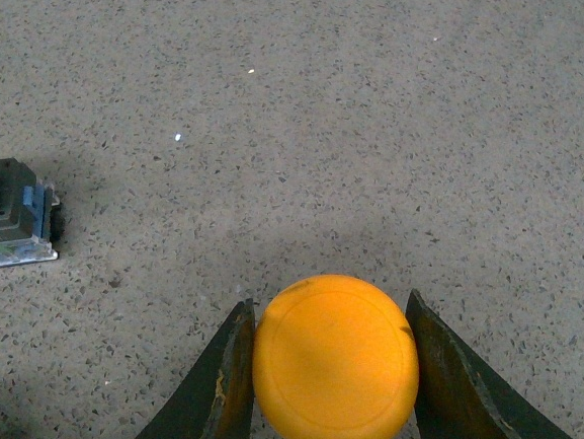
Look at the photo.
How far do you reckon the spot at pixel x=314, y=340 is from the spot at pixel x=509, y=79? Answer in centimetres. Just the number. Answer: 24.7
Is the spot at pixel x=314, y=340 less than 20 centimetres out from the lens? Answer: yes
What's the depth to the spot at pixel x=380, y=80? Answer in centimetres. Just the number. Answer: 24.6
